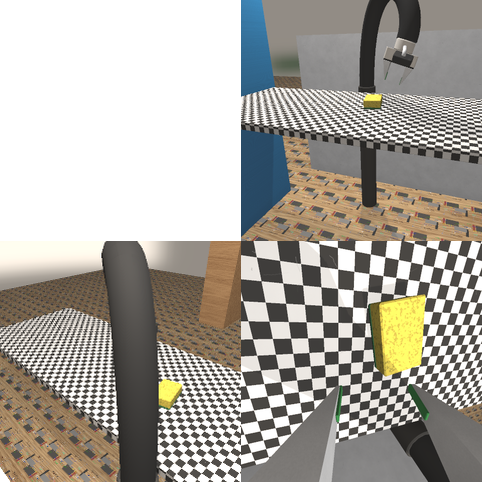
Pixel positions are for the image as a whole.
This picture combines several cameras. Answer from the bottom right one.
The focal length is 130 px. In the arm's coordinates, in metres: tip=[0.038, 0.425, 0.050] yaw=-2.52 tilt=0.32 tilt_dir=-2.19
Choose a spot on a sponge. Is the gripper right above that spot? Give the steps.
Sponge: pixel (397, 333)
Where the gripper would land: (347, 354)
Gap right in the image ≈ 0.058 m
Gap up in the image ≈ 0.032 m
Image right, in the arm's axes = (cos(yaw), sin(yaw)) = (cos(-2.52), sin(-2.52)) = (-0.813, -0.582)
Image up, in the arm's axes = (-sin(yaw), cos(yaw)) = (0.582, -0.813)
Move = gap right × image right + gap up × image up = 0.058 × (-0.813, -0.582) + 0.032 × (0.582, -0.813) = (-0.029, -0.060) m
Target = tip + move = (0.038, 0.425) + (-0.029, -0.060) = (0.009, 0.365) m
Length of the move = √((-0.029)² + (-0.060)²) = 0.067 m
Lined up (within 0.02 m)? 0.067 ≥ 0.02, so no
